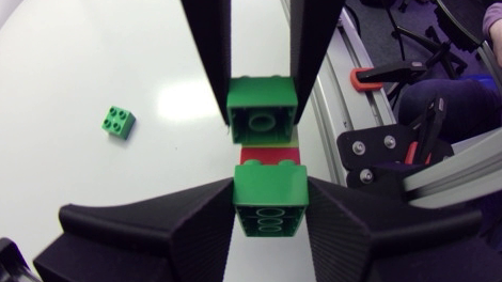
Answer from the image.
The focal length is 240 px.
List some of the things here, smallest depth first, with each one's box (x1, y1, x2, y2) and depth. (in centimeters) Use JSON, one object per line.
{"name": "red toy brick", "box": [240, 147, 300, 166], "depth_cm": 12.8}
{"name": "black orange clamp", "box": [404, 95, 446, 164], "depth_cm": 22.5}
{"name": "black orange clamp", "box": [350, 61, 427, 92], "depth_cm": 25.8}

